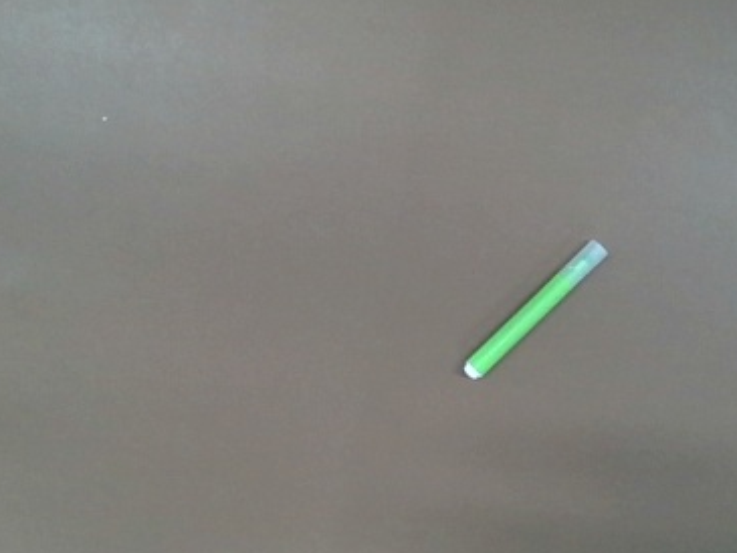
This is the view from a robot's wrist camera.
Question: What is the Euclidean distance between the surface at (275, 428) and the surface at (378, 547)?
Answer: roughly 4.9 inches

Question: depth from camera for the surface at (275, 428)
Answer: roughly 23.2 inches

Question: Tell me how far into the scene the surface at (362, 109) sits, measured from the camera.
Answer: roughly 22.1 inches

Question: what depth is the surface at (342, 192) at
Answer: roughly 22.4 inches

Question: Find the distance between the surface at (362, 109) and the surface at (677, 200).
Answer: roughly 9.3 inches

Question: Distance of the surface at (677, 200) from camera < 40 inches? Answer yes or no.
Answer: yes

Question: Work out how far the surface at (342, 192) is from the surface at (318, 180).
Answer: roughly 0.8 inches

